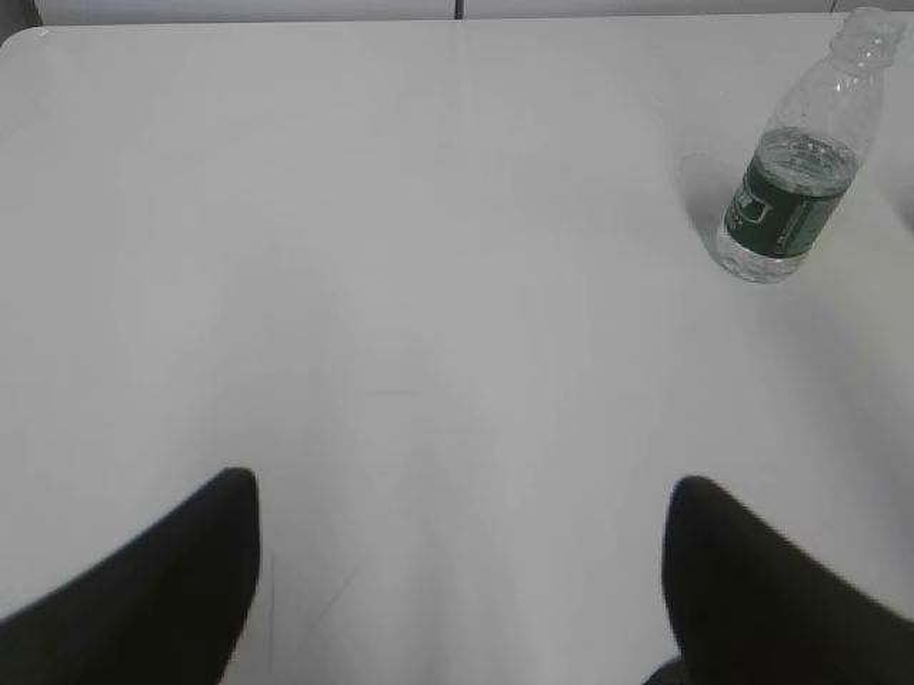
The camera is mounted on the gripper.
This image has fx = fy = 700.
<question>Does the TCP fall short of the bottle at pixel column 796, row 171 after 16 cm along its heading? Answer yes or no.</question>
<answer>yes</answer>
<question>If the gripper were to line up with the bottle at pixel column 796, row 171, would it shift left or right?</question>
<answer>right</answer>
